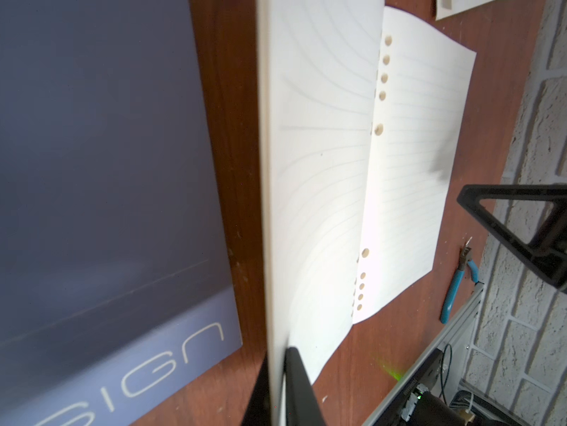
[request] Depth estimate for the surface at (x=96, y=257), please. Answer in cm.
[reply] 8.6
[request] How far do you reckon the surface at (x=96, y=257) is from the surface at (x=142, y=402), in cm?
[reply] 7.1
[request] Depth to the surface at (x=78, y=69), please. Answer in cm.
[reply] 7.3
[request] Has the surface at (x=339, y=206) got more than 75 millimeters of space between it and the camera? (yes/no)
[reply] Yes
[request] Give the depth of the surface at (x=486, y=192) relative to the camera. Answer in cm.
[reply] 18.8
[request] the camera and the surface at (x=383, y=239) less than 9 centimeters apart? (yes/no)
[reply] No
